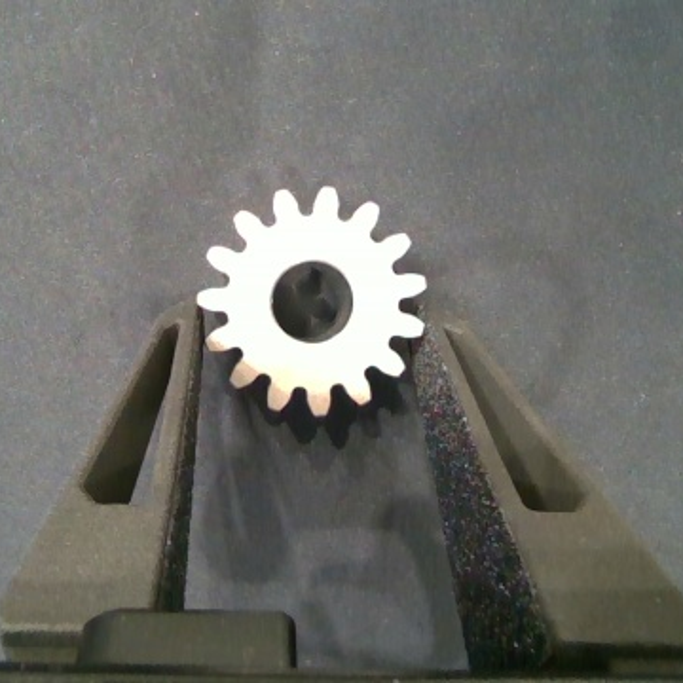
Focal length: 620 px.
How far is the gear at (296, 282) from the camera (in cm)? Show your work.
Real span ≈ 3.8 cm
Edges: (238, 212), (367, 367)
Span in pixels = √((367 - 238)² + (367 - 212)²) = 202 px
Depth = focal length · real span / span in pixels = 620 · 3.8 / 202 = 11.7 cm
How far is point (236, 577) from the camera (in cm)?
14.6
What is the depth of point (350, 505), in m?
0.14
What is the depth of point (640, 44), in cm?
13.6
